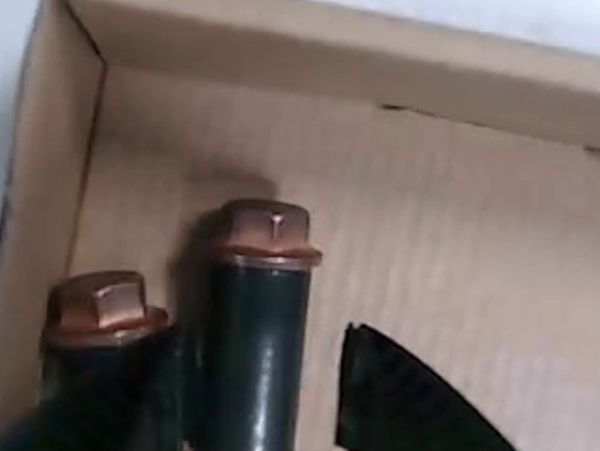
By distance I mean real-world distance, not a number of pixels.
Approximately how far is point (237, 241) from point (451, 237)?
41mm

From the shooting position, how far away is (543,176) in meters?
0.15

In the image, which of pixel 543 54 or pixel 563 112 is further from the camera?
pixel 563 112

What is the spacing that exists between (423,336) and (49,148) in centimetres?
7.5

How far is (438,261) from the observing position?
0.15m

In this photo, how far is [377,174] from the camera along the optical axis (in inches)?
5.82

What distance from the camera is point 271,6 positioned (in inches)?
3.73

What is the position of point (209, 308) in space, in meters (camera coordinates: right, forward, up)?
(-0.015, 0.137, -0.014)

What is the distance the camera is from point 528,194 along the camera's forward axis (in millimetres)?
152

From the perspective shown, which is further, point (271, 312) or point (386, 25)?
point (271, 312)

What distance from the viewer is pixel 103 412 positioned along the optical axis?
0.351 feet

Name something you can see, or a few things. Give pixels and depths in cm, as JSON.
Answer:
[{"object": "cardboard box", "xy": [427, 71], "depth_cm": 10.6}]

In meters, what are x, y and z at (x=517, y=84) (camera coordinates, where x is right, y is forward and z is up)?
(0.027, 0.105, 0.017)

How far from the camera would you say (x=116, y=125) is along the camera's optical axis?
14.1cm

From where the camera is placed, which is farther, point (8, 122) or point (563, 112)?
point (8, 122)

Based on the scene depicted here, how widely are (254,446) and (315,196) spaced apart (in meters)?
0.04

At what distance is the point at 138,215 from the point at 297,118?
0.03 meters

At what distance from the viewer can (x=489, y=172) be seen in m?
0.15
